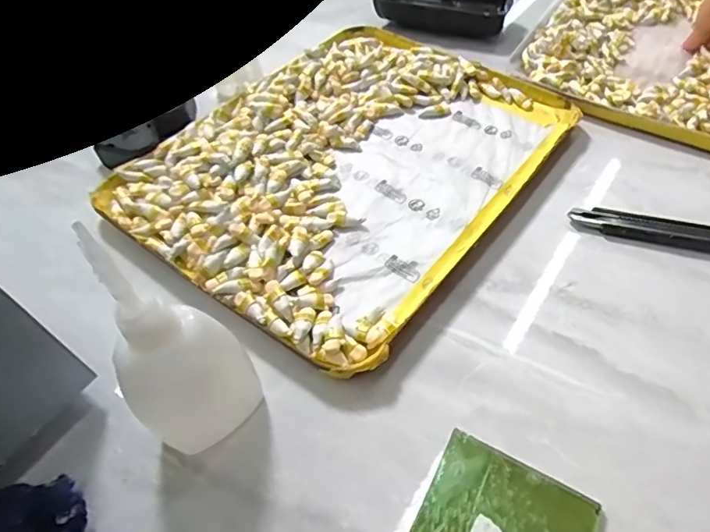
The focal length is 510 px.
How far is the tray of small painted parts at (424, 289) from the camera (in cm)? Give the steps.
Edge pixels: (538, 84), (312, 364)
Actual span ~ 22.1 cm
Apparent span = sqrt((538 - 312)**2 + (364 - 84)**2) = 360 px
Distance from the camera = focal length * actual span / apparent span = 510 * 22.1 / 360 = 31.3 cm
